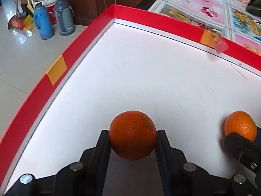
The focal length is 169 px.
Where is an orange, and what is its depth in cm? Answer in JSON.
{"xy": [132, 138], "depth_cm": 10.0}
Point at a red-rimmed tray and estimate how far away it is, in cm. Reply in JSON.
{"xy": [155, 17], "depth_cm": 20.1}
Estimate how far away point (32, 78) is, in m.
1.14
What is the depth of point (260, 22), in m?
0.31
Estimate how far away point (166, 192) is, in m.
0.07
